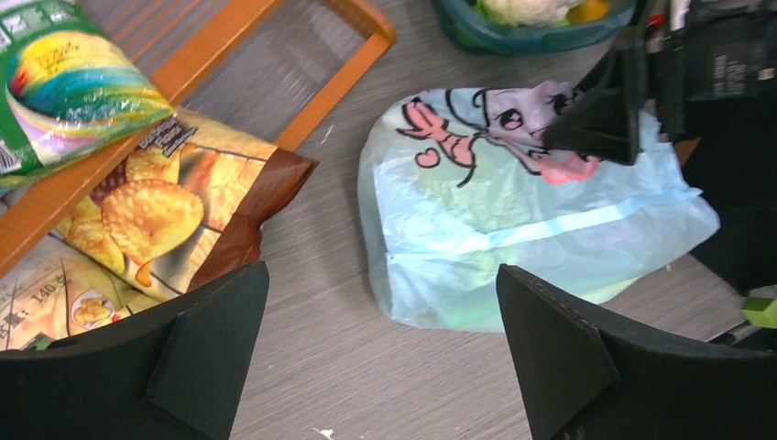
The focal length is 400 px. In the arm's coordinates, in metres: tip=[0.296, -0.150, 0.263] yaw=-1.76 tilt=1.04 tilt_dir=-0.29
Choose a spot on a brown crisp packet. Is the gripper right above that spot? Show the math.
Brown crisp packet: at (166, 224)
Going straight down, the gripper lands at: (341, 279)
Gap right in the image ~ -0.135 m
Gap up in the image ~ 0.038 m
Image right, in the arm's axes = (cos(yaw), sin(yaw)) = (cos(-1.76), sin(-1.76)) = (-0.188, -0.982)
Image up, in the arm's axes = (-sin(yaw), cos(yaw)) = (0.982, -0.188)
Move = gap right * image right + gap up * image up = -0.135 * (-0.188, -0.982) + 0.038 * (0.982, -0.188) = (0.063, 0.125) m
Goal = tip + move = (0.296, -0.150) + (0.063, 0.125) = (0.359, -0.025) m
Distance to move = sqrt(0.063**2 + 0.125**2) = 0.140 m
Lined up (within 0.02 m)? 0.140 >= 0.02, so no
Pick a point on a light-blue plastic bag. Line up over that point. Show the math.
Light-blue plastic bag: at (478, 201)
Going straight down, the gripper lands at: (341, 279)
Gap right in the image ~ 0.100 m
Gap up in the image ~ 0.058 m
Image right, in the arm's axes = (cos(yaw), sin(yaw)) = (cos(-1.76), sin(-1.76)) = (-0.188, -0.982)
Image up, in the arm's axes = (-sin(yaw), cos(yaw)) = (0.982, -0.188)
Move = gap right * image right + gap up * image up = 0.100 * (-0.188, -0.982) + 0.058 * (0.982, -0.188) = (0.038, -0.109) m
Goal = tip + move = (0.296, -0.150) + (0.038, -0.109) = (0.334, -0.259) m
Distance to move = sqrt(0.038**2 + (-0.109)**2) = 0.115 m
Lined up already (within 0.02 m)? 0.115 >= 0.02, so no
